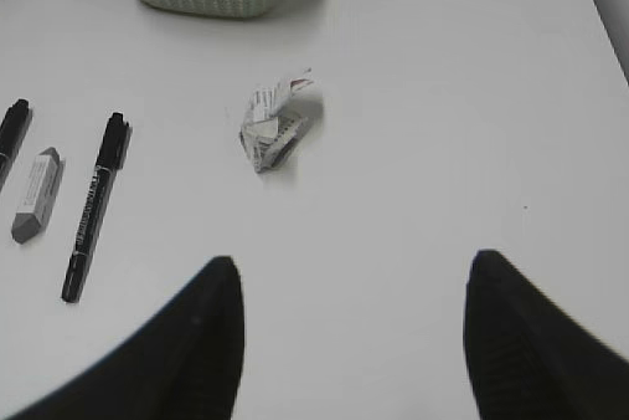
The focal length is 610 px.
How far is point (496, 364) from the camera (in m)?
0.10
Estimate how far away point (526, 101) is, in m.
0.48
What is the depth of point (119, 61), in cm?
46.6
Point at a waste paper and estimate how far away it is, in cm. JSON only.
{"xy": [272, 122], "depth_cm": 42.6}
